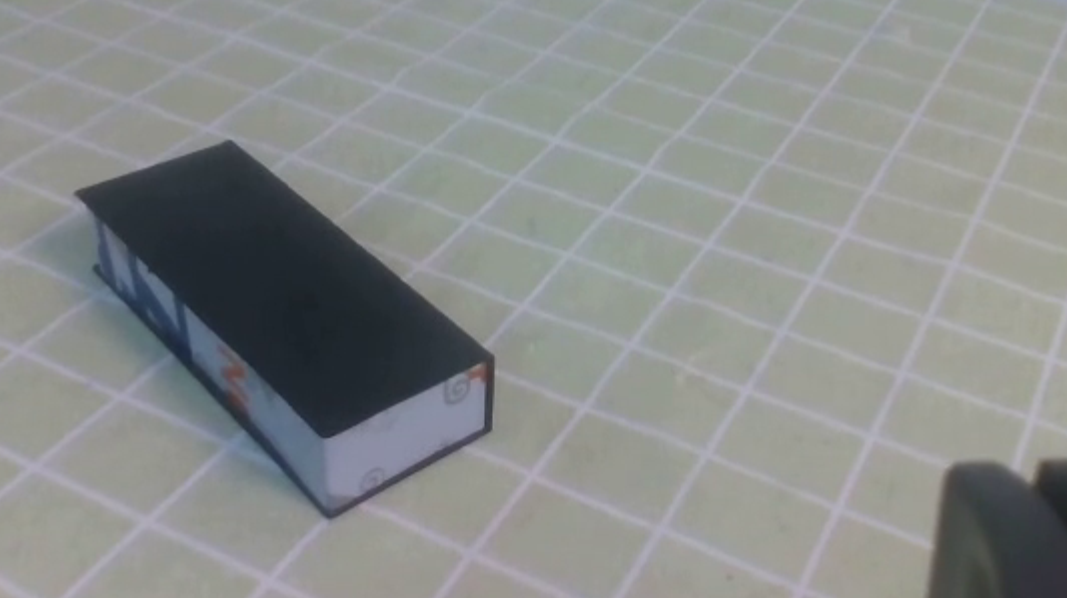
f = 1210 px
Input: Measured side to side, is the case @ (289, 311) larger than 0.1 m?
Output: No.
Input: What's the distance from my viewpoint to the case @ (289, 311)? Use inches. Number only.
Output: 16.1
